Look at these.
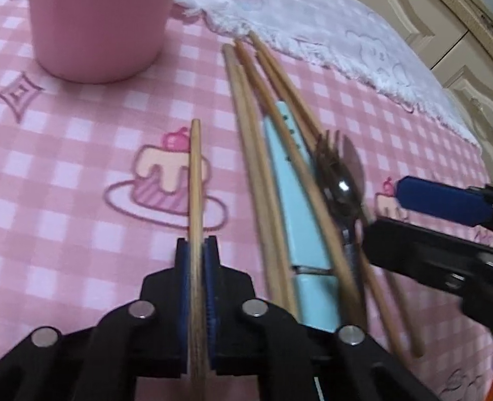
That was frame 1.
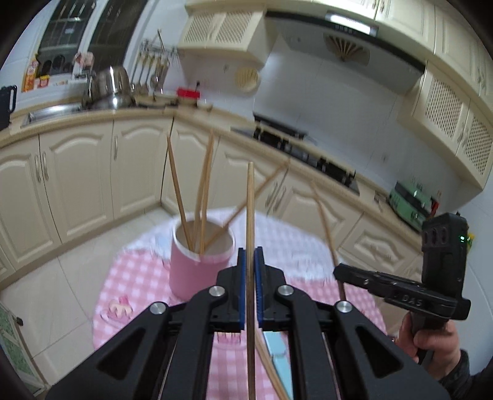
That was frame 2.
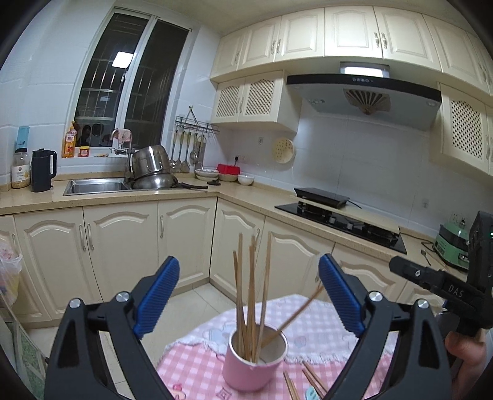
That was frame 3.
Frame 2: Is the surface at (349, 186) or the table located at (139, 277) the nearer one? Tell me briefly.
The table located at (139, 277) is nearer.
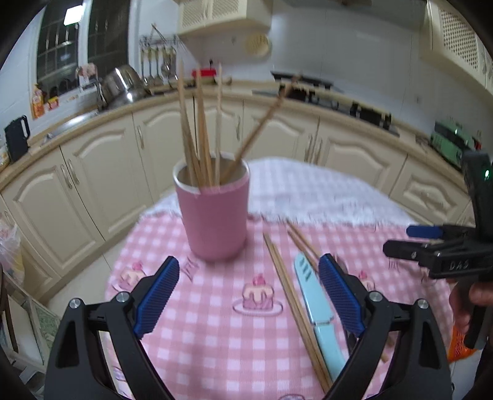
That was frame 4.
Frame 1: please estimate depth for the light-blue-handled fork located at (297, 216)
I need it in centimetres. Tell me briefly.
The camera is 15.3 cm from the light-blue-handled fork located at (297, 216).
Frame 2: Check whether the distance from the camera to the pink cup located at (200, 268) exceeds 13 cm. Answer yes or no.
yes
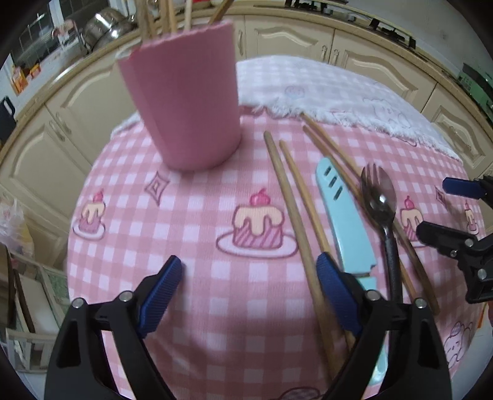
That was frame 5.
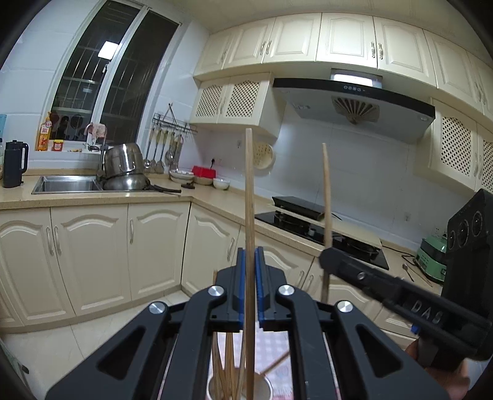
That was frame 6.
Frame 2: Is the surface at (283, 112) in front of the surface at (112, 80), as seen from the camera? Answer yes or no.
no
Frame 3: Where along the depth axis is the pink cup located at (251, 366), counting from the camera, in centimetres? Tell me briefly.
16.6 cm or so.
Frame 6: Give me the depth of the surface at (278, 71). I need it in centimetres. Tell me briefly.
Maybe 105.3 cm.
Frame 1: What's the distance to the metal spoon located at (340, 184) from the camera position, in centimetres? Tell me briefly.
Roughly 16.1 cm.
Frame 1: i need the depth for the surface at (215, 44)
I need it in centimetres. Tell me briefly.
That's 18.7 cm.
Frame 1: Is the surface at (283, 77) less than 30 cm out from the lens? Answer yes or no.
yes
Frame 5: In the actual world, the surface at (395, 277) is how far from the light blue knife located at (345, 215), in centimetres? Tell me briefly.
Best guess: 6.2 cm.
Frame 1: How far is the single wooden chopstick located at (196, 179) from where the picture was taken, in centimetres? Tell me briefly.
It's about 14.2 cm away.
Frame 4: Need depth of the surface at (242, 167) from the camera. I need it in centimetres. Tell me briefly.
The depth is 21.0 cm.
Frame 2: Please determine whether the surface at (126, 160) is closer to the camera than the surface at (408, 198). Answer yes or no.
no
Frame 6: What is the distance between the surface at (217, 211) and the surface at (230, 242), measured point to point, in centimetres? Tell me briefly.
Approximately 18.6 cm.
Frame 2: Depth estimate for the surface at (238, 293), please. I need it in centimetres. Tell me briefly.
Somewhere near 7.8 cm.
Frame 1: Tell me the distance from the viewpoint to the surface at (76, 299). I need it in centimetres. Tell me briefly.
Around 10.3 cm.
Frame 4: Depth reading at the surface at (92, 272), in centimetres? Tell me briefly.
It's roughly 82.1 cm from the lens.
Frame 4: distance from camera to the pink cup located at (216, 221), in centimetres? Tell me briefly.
Estimated at 18.7 cm.
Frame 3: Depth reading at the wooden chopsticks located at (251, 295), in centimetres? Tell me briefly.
It's roughly 25.0 cm from the lens.
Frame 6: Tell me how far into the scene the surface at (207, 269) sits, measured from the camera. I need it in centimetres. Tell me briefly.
113.1 cm or so.
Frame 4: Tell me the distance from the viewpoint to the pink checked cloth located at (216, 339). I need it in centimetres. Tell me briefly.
Around 15.6 cm.
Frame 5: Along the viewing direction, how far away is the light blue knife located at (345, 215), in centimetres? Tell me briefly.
Close to 12.6 cm.
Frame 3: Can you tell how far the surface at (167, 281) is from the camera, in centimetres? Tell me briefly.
Around 9.4 cm.
